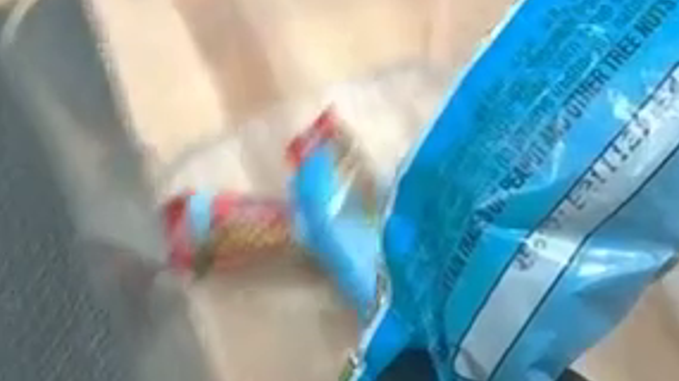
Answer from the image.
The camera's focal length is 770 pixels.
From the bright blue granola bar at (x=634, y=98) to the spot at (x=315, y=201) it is 208 mm.
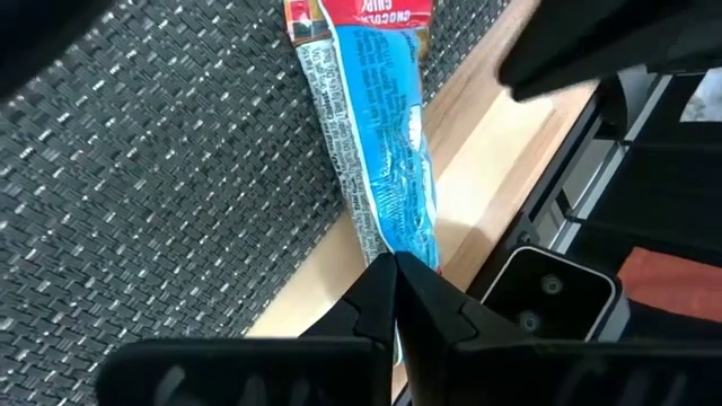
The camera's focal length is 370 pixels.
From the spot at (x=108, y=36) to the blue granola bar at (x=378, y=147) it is 71 mm.
